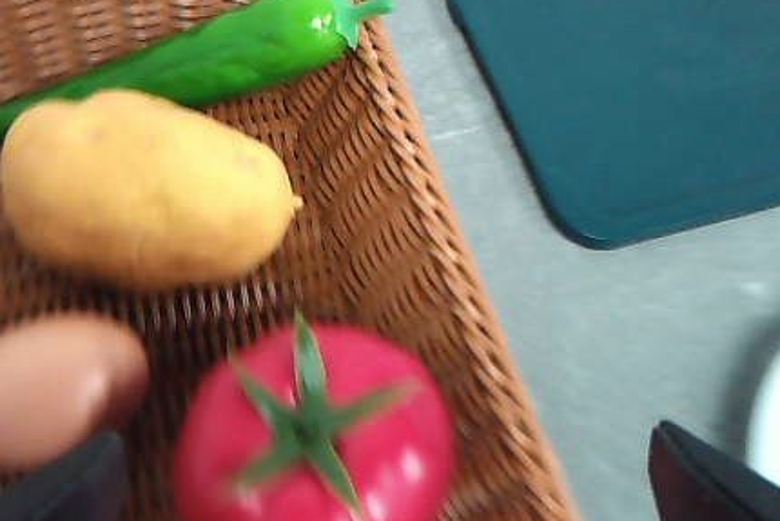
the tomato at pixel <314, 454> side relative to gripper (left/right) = Left.
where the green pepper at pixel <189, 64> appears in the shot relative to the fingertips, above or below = Above.
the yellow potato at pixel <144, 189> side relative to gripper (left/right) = Left.
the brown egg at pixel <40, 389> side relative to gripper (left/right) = Left.
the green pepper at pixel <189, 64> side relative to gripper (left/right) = Left.
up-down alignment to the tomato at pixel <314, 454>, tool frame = Down 56 millimetres.
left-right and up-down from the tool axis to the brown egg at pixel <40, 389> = Left 105 millimetres, down 54 millimetres.
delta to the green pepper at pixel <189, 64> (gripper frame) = Left 75 millimetres, up 29 millimetres, forward 204 millimetres.
